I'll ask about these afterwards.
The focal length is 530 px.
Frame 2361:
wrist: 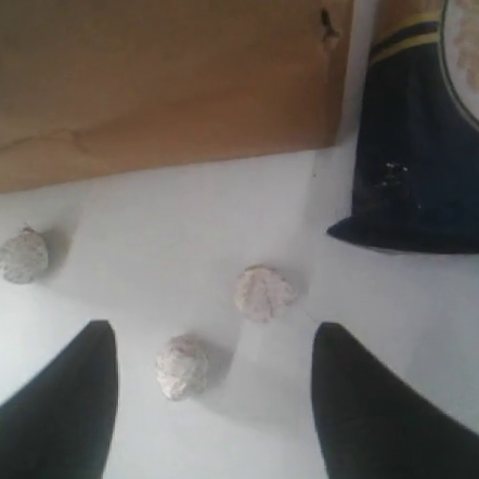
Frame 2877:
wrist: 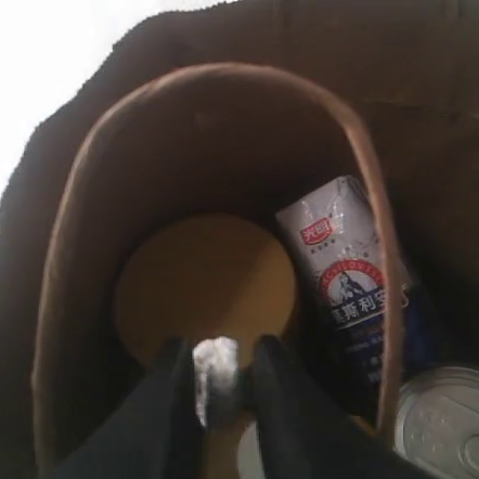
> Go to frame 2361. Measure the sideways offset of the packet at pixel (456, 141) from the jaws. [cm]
right: 6.8 cm
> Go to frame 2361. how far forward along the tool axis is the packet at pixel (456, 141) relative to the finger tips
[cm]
5.0 cm
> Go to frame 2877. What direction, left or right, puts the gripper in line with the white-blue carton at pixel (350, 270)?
right
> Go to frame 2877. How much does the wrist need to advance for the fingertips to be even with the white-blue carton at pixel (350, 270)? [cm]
13.2 cm
